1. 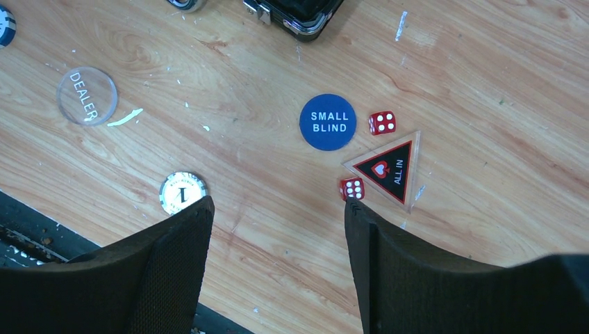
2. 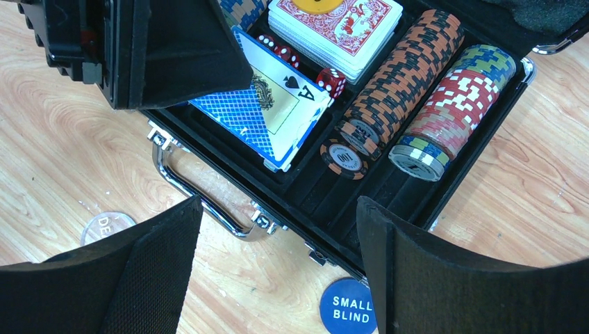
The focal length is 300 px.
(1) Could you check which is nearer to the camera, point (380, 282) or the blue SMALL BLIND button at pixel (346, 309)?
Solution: point (380, 282)
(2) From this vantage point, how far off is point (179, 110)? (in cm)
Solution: 23.6
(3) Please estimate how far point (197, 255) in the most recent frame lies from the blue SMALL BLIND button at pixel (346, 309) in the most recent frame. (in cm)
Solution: 12.9
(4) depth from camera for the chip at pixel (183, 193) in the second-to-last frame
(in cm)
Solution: 25.3
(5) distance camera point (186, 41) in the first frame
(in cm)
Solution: 25.5
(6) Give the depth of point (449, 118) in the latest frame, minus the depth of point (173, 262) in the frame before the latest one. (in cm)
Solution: 10.9
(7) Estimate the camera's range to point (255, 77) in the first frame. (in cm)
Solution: 25.5
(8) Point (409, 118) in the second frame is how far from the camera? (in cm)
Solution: 22.7
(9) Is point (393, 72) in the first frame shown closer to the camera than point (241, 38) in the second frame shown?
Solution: No
